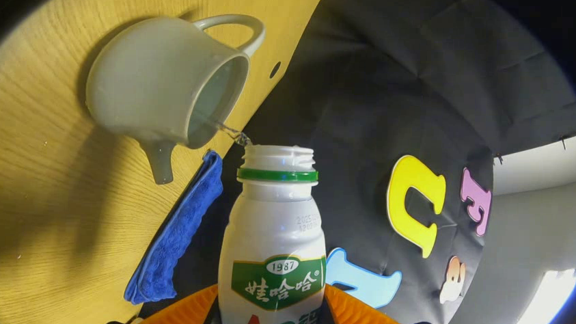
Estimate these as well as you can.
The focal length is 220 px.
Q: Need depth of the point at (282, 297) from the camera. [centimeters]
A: 7.7 cm
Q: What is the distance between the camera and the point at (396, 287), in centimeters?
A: 48.7 cm
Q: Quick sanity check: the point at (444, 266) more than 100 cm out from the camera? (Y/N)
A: N
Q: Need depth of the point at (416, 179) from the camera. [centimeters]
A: 61.9 cm
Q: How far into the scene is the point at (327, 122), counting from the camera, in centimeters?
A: 63.9 cm
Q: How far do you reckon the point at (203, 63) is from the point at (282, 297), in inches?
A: 4.7 in
